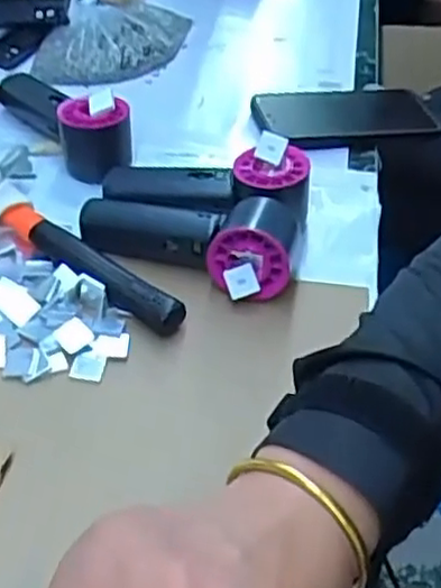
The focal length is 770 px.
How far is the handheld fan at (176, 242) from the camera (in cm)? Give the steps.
Endpoints: (80, 212), (293, 255)
Actual size ≈ 15.4 cm
Size in the image = sqrt((293 - 80)^2 + (255 - 212)^2) = 217 px
Depth = focal length * actual size / size in the image = 770 * 15.4 / 217 = 54.6 cm
